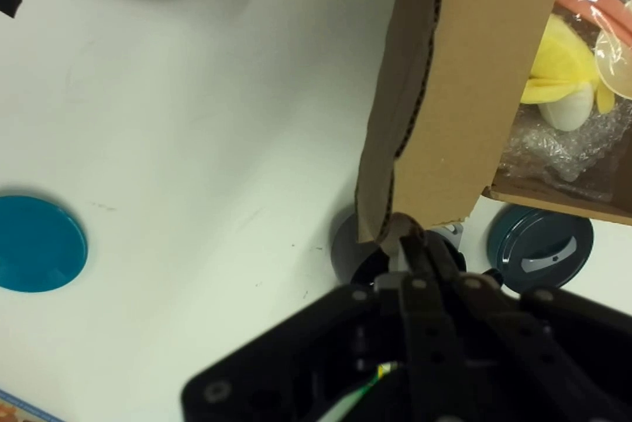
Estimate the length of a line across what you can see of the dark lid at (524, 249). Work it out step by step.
Real span ≈ 11.5 cm
Edge pixels: (487, 243), (586, 261)
Apparent span = √((586 - 487)² + (261 - 243)²) = 101 px
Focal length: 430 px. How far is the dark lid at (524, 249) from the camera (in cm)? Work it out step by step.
Distance = focal length · real span / apparent span = 430 · 11.5 / 101 = 49.0 cm
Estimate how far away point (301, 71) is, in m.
0.387
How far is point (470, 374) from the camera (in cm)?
9.2
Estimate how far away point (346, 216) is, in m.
0.448
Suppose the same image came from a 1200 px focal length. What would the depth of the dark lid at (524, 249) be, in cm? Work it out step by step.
Distance = focal length · real span / apparent span = 1200 · 11.5 / 101 = 136.6 cm
